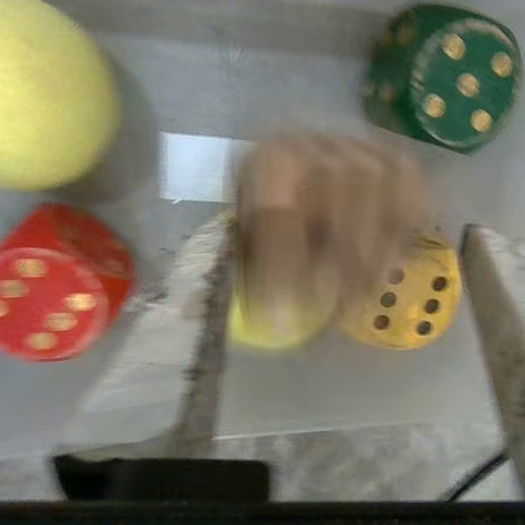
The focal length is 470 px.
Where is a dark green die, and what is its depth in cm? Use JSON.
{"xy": [445, 76], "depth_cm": 19.1}
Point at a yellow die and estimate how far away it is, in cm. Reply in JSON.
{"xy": [410, 298], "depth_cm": 21.5}
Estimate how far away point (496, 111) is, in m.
0.202
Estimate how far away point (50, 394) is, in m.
0.259
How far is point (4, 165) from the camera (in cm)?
16.8
